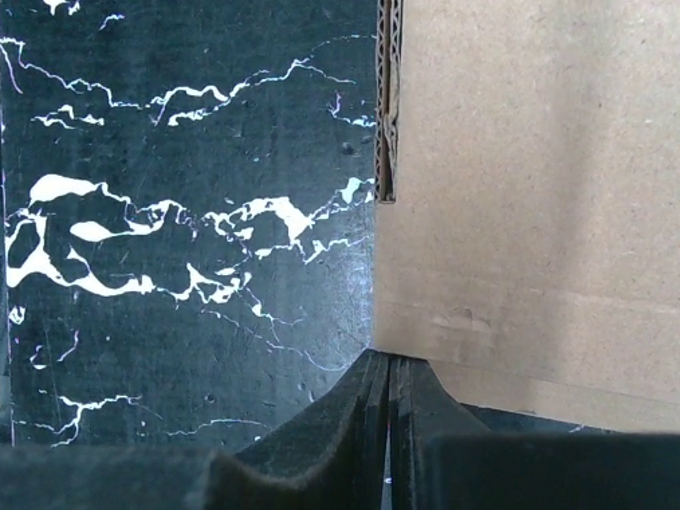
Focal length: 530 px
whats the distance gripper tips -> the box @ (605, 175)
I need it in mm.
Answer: 75 mm from the fingertips.
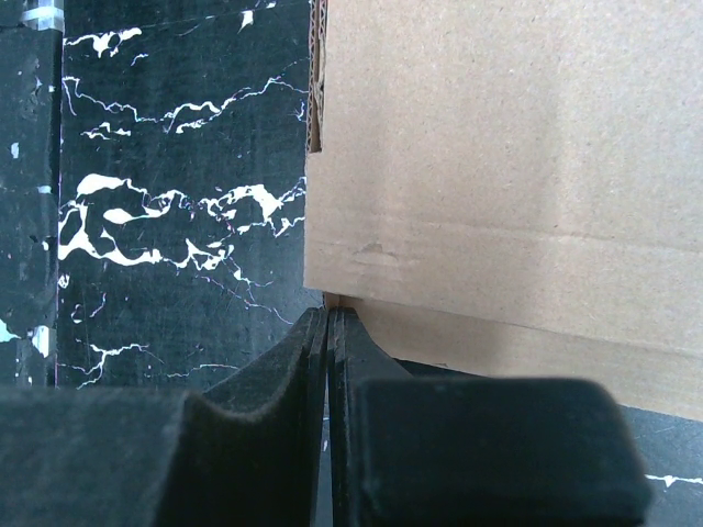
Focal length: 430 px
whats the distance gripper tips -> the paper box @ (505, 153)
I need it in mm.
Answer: 78 mm from the fingertips.
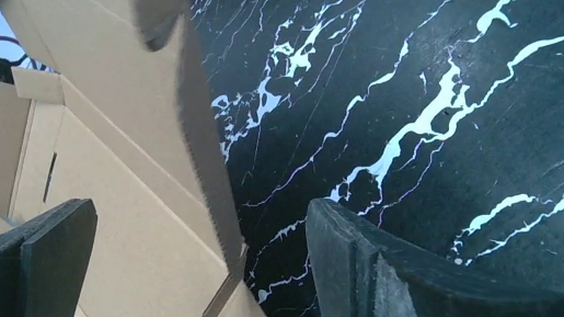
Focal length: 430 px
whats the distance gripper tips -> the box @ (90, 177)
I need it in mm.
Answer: 188 mm from the fingertips.
